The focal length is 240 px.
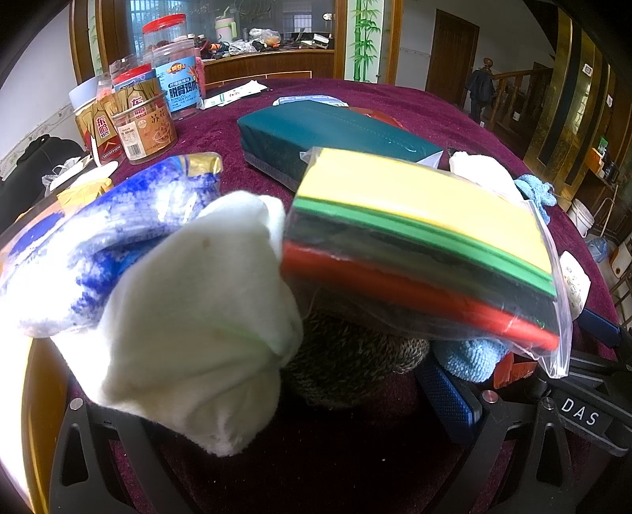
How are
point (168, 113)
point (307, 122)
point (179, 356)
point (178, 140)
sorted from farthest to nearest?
1. point (178, 140)
2. point (168, 113)
3. point (307, 122)
4. point (179, 356)

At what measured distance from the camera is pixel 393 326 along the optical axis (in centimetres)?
6.3

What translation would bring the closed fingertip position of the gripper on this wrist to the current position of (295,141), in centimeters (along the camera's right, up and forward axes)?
(-1.0, 11.8, 0.8)

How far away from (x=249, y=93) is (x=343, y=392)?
20.49 inches

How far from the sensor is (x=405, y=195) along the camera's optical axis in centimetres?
5.4

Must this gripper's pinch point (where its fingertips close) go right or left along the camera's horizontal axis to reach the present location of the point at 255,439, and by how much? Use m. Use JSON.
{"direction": "left", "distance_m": 0.025}

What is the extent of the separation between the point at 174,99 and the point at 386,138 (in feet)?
1.31

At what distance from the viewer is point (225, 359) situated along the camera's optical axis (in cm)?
5.0

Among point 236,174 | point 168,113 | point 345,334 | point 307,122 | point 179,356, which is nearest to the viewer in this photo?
point 179,356

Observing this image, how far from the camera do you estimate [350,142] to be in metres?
0.13

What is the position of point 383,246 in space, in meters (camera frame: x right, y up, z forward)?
(0.015, 0.005, 0.049)

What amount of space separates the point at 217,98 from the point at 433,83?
455.5cm

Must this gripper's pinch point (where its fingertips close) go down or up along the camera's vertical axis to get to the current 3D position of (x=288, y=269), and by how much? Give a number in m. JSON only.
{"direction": "up", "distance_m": 0.035}

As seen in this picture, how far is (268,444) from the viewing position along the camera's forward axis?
85 millimetres

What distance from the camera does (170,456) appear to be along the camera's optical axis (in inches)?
2.97

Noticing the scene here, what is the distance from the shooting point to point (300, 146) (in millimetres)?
137

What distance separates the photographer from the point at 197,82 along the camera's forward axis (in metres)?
0.31

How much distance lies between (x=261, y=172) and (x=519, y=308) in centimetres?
21.0

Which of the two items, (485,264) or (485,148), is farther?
(485,148)

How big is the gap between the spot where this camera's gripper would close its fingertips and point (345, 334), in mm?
63

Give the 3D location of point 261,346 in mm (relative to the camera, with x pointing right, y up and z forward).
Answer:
(-12, -18, 55)

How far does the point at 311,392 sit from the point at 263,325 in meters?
0.04

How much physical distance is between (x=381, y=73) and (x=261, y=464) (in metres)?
1.40

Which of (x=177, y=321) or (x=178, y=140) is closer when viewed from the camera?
(x=177, y=321)

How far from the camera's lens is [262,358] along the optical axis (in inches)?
2.17

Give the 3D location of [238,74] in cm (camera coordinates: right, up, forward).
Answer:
(-33.0, 88.3, 77.8)

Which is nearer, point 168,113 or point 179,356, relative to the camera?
point 179,356
